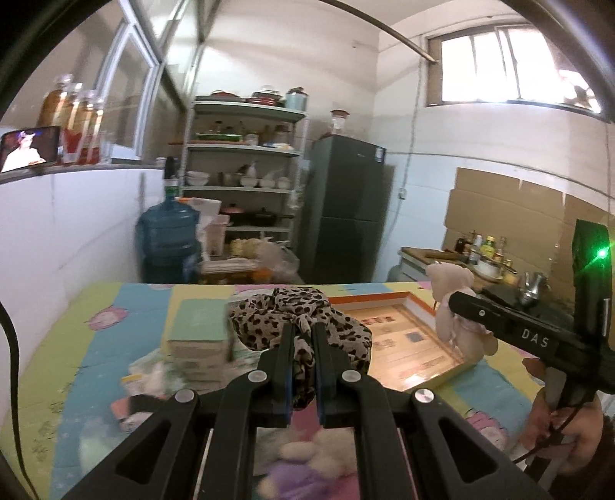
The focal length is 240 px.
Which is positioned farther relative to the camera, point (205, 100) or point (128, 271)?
point (205, 100)

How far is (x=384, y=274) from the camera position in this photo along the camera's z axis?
2.30 metres

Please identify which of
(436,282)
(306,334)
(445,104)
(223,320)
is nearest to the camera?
(306,334)

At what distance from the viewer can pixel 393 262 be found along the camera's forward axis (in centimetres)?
217.7

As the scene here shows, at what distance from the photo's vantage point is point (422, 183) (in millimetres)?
1769

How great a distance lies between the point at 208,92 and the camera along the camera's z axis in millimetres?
1645

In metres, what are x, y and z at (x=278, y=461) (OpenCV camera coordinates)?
(-0.021, 0.155, 0.143)

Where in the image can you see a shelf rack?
[246,154]

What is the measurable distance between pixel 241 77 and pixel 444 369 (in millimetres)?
2595

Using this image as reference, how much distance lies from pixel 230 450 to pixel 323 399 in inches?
1.45

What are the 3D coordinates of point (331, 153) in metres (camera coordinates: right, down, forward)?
(0.221, -0.951, 1.780)

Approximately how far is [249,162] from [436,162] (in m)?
1.66

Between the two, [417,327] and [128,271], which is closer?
[417,327]

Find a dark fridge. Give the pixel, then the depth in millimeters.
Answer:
[346, 208], 2020 millimeters

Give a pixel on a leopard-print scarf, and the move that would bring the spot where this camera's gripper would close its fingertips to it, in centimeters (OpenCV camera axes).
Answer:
(304,319), offset (0.0, -0.7, -0.4)

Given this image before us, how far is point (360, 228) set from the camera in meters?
2.16

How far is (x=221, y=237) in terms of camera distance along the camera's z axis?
1.42 meters

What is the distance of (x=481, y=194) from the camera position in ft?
4.05

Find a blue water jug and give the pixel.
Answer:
(169, 239)

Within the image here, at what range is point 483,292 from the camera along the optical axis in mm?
823

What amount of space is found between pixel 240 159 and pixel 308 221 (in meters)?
0.88
